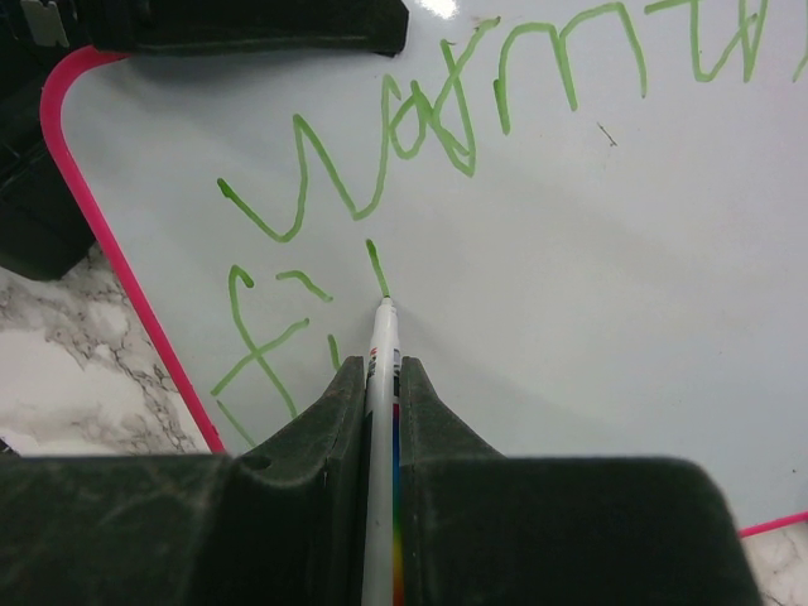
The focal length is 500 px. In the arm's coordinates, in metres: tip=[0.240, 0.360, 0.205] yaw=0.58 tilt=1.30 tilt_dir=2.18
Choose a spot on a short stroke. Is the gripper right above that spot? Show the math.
Short stroke: pixel (273, 336)
Where the gripper would land: (387, 371)
Gap right in the picture ≈ -0.047 m
Gap up in the picture ≈ 0.023 m
Picture right, in the arm's axes = (cos(yaw), sin(yaw)) = (cos(0.58), sin(0.58)) = (0.836, 0.548)
Picture up, in the arm's axes = (-sin(yaw), cos(yaw)) = (-0.548, 0.836)
Move = gap right × picture right + gap up × picture up = -0.047 × (0.836, 0.548) + 0.023 × (-0.548, 0.836) = (-0.052, -0.007) m
Goal = tip + move = (0.240, 0.360) + (-0.052, -0.007) = (0.188, 0.353) m
Length of the move = √((-0.052)² + (-0.007)²) = 0.052 m
Lined up (within 0.02 m)? 0.052 ≥ 0.02, so no
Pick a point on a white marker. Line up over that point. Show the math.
White marker: pixel (380, 379)
Where the gripper would land: (387, 371)
Gap right in the picture ≈ 0.001 m
Gap up in the picture ≈ -0.008 m
Picture right, in the arm's axes = (cos(yaw), sin(yaw)) = (cos(0.58), sin(0.58)) = (0.836, 0.548)
Picture up, in the arm's axes = (-sin(yaw), cos(yaw)) = (-0.548, 0.836)
Move = gap right × picture right + gap up × picture up = 0.001 × (0.836, 0.548) + (-0.008) × (-0.548, 0.836) = (0.005, -0.006) m
Goal = tip + move = (0.240, 0.360) + (0.005, -0.006) = (0.245, 0.354) m
Length of the move = √(0.005² + (-0.006)²) = 0.008 m
Lined up to begin with (within 0.02 m)? 0.008 < 0.02, so yes
